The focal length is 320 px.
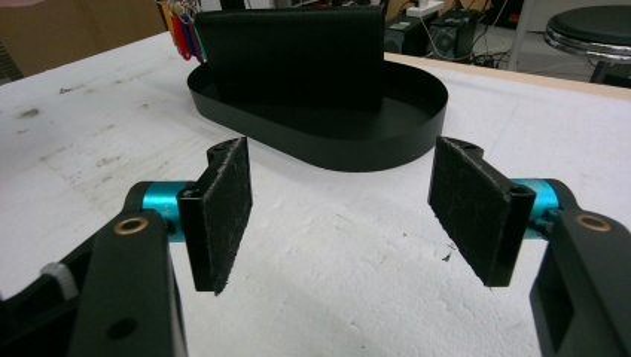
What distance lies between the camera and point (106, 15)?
4.691 ft

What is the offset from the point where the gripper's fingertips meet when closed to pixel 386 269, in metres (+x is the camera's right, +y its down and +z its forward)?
(0.031, 0.046, 0.071)

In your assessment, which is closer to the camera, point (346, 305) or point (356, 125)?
point (346, 305)

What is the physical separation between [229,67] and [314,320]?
0.276 meters

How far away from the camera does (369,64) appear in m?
0.294

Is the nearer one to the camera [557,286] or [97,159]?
[557,286]

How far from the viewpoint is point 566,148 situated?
0.826 ft

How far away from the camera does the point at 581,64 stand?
1.772 m

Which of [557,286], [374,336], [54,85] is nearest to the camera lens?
[557,286]

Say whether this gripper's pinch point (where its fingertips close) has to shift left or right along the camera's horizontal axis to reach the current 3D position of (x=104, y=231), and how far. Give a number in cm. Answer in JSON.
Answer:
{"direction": "left", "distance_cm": 5.4}

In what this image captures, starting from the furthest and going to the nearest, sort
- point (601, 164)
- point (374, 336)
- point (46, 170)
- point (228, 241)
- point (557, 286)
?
point (46, 170), point (601, 164), point (374, 336), point (228, 241), point (557, 286)

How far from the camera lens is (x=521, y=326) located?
5.98 inches

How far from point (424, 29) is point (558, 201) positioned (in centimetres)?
188.3

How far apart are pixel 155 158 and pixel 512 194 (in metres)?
0.298

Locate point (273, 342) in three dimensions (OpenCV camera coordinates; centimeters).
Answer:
(-2.1, 8.1, 15.8)

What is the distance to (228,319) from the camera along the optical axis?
17.0 cm

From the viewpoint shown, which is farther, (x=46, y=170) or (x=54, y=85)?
(x=54, y=85)

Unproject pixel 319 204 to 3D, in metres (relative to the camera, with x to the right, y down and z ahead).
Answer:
(0.003, 0.019, 0.230)

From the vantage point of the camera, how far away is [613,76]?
1517mm

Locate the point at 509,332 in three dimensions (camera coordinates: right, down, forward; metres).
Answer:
(0.091, 0.073, 0.151)

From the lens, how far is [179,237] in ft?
0.275

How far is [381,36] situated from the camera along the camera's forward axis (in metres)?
0.277

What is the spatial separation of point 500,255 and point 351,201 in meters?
0.155

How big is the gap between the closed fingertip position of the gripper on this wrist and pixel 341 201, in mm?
119

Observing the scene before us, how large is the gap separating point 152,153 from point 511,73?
1.299 feet

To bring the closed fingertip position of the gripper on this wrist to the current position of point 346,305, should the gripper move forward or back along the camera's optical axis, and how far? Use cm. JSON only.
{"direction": "forward", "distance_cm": 5.7}

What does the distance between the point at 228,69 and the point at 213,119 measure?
0.057 meters
